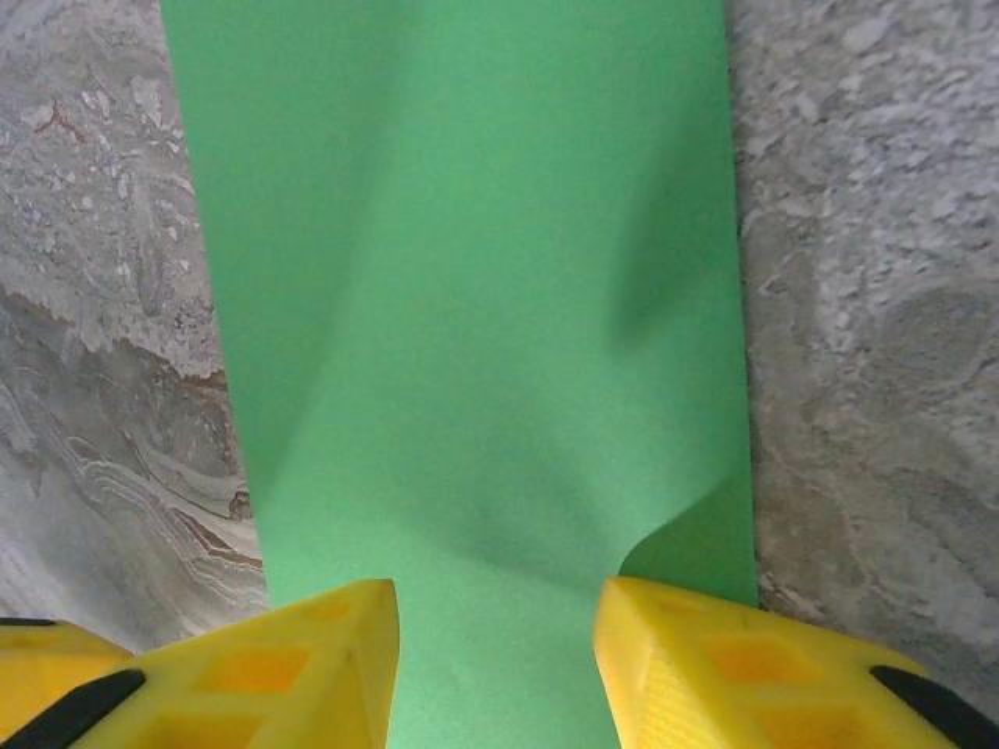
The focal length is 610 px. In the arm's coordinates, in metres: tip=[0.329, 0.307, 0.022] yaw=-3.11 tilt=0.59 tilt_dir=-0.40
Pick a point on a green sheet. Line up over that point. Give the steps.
Green sheet: at (465, 202)
Spot straight below the gripper: (529, 585)
Error right in the image ≈ -0.008 m
Error up in the image ≈ 0.060 m
Image right, in the arm's axes = (cos(yaw), sin(yaw)) = (cos(-3.11), sin(-3.11)) = (-1.000, -0.032)
Image up, in the arm's axes = (-sin(yaw), cos(yaw)) = (0.032, -1.000)
Move = error right × image right + error up × image up = -0.008 × (-1.000, -0.032) + 0.060 × (0.032, -1.000) = (0.010, -0.060) m
Goal = tip + move = (0.329, 0.307) + (0.010, -0.060) = (0.339, 0.247) m
Length of the move = √(0.010² + (-0.060)²) = 0.061 m
Lined up to begin with (within 0.02 m)? 0.061 ≥ 0.02, so no
